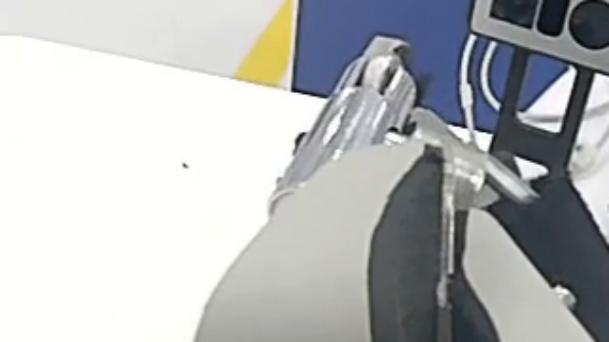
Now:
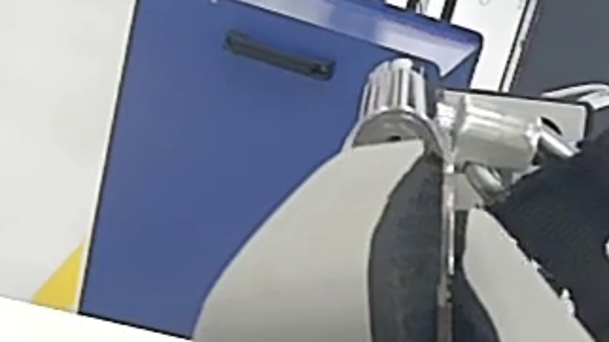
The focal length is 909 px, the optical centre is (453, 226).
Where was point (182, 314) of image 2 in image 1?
hidden
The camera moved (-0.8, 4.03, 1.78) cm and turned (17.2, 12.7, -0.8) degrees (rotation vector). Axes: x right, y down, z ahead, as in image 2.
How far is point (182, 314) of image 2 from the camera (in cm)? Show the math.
Same point in image 1: hidden, so can't triangulate
Depth ~ 124.1 cm
